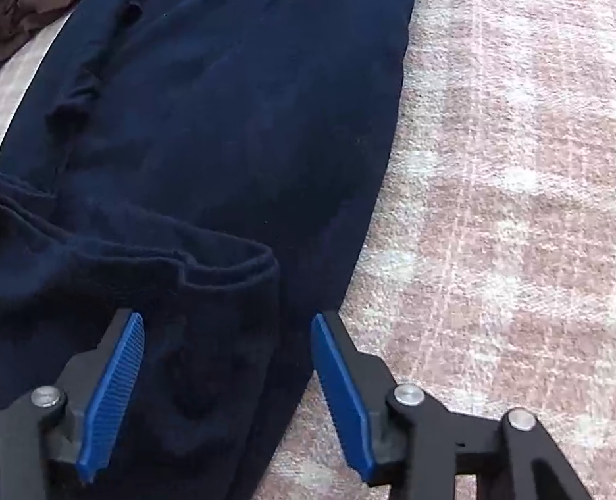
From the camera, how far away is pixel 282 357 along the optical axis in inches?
5.55

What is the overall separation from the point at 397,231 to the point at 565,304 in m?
0.068

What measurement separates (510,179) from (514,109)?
3.1 centimetres

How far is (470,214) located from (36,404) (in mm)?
139

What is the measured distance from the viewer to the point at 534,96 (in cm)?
13.8

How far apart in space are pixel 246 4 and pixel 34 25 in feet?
0.947

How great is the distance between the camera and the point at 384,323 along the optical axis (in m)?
0.136

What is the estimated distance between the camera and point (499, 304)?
0.412ft

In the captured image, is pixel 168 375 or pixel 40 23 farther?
pixel 40 23

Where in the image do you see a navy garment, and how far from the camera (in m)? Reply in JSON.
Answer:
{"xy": [238, 70], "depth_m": 0.180}

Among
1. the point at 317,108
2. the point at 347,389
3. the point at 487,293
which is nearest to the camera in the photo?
the point at 347,389

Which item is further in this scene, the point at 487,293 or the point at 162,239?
the point at 162,239

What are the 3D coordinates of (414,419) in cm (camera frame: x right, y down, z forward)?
(2.2, 3.3, 7.4)

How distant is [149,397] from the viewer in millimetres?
140

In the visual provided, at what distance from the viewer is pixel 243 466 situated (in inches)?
5.21

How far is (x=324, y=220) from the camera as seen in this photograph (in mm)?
148

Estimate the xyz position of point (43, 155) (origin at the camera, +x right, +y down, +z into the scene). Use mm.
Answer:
(-166, -59, 212)

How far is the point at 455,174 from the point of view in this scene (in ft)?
0.462
